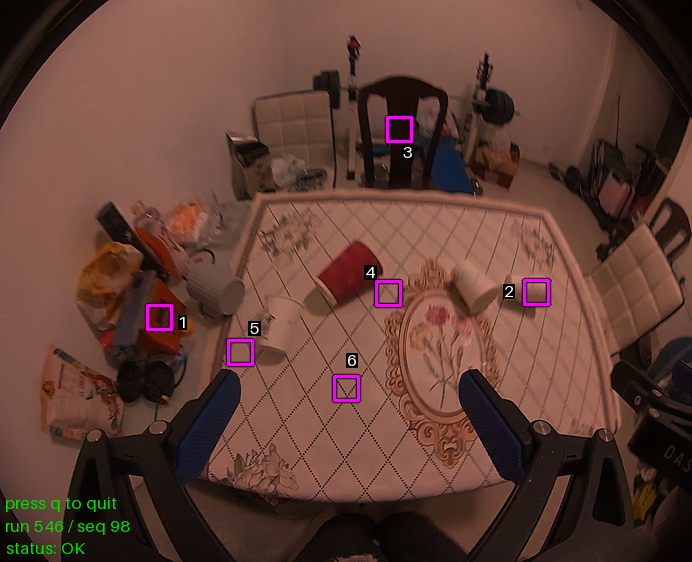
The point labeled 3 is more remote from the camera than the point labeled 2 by 58 cm.
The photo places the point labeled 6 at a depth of 41 cm.
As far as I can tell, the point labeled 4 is 50 cm from the camera.
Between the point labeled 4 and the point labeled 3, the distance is 90 cm.
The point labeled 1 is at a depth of 40 cm.
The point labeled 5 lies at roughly 45 cm from the camera.
